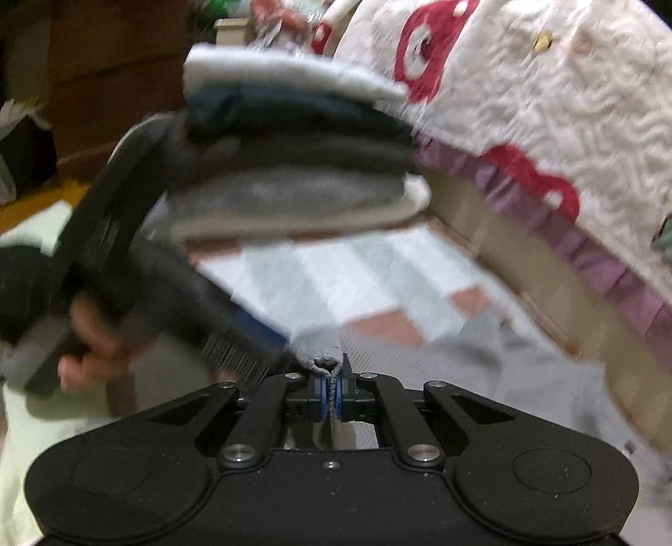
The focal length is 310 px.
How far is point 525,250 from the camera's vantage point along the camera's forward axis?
35.2 cm

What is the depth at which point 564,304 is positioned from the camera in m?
0.30

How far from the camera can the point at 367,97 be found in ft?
1.07

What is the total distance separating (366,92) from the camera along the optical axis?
32.1 centimetres

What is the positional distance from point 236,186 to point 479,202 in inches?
13.25

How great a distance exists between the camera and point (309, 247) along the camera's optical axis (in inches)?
15.68

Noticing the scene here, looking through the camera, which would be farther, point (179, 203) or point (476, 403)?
point (179, 203)

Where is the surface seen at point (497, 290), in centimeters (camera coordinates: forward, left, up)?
(37.3, -21.9, 0.4)

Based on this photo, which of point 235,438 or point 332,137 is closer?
point 235,438

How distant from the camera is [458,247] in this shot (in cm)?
44.2

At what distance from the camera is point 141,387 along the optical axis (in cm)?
22.3

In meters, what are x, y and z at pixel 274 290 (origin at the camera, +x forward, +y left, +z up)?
(0.332, 0.060, 0.003)

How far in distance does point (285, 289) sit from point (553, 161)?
0.34 m

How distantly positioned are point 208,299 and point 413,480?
0.416ft

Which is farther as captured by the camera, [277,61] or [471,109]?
[471,109]

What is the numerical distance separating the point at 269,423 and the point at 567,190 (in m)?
0.37

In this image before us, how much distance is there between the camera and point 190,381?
9.30 inches

